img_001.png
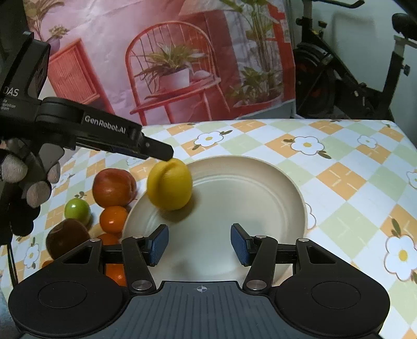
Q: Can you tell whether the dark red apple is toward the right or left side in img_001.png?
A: Left.
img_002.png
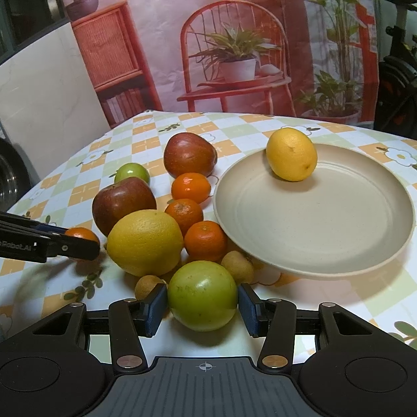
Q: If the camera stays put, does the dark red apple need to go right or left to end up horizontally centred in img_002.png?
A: Right.
